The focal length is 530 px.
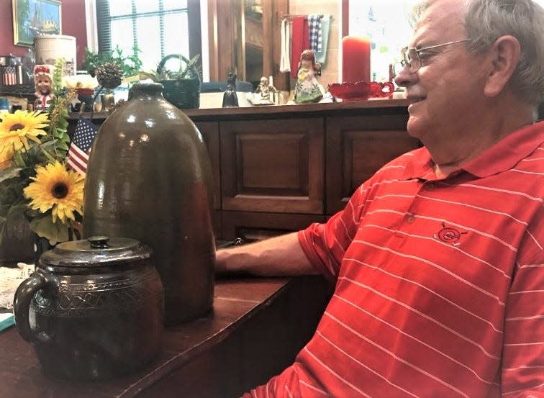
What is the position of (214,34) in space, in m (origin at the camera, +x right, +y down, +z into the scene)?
(-0.36, -1.03, 3.29)

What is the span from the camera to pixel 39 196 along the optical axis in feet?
3.23

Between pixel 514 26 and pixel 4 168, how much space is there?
100 cm

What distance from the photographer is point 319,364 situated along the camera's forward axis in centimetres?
93

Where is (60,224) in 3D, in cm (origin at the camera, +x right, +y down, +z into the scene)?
(-40, 5, 99)

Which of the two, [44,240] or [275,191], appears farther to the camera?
[275,191]

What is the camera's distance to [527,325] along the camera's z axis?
76 cm

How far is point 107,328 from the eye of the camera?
2.09ft

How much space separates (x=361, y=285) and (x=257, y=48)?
238 centimetres

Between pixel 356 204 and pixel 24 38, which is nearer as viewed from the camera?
pixel 356 204

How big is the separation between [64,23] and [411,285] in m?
3.70

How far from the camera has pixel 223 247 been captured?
133 centimetres

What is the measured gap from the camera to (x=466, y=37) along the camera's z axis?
969 millimetres

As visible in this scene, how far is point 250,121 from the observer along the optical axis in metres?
1.58

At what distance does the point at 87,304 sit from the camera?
63cm

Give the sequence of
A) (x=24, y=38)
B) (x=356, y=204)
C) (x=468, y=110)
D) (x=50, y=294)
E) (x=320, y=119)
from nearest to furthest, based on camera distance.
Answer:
(x=50, y=294)
(x=468, y=110)
(x=356, y=204)
(x=320, y=119)
(x=24, y=38)

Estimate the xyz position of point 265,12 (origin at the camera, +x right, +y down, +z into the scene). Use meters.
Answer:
(-0.04, -1.07, 3.03)

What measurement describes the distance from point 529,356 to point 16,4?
3619mm

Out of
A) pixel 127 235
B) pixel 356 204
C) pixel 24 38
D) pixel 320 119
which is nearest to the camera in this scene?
pixel 127 235

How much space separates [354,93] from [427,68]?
52 cm

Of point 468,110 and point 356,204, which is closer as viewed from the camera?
point 468,110

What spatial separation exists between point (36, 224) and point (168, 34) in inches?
124

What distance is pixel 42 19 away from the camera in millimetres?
3572
